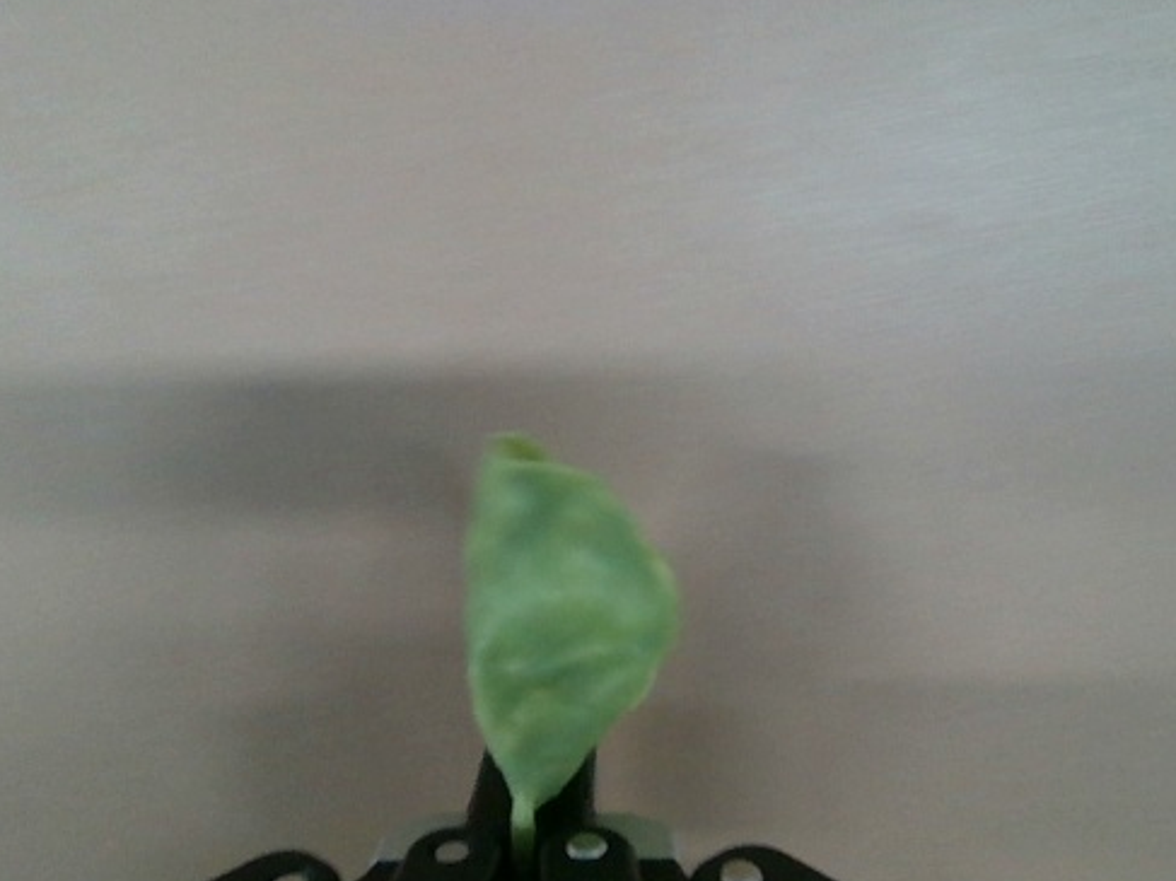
**Question:** is the wrinkly green lettuce at (568, 594) thinner than 6 centimetres across
Return JSON.
**Answer:** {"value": true}

**Question:** What's the biggest dimension of the wrinkly green lettuce at (568, 594) (centimetres)? Return JSON.
**Answer:** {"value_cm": 4.7}

**Question:** Let me know the depth of the wrinkly green lettuce at (568, 594). Answer in centimetres. Return JSON.
**Answer:** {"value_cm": 14.4}

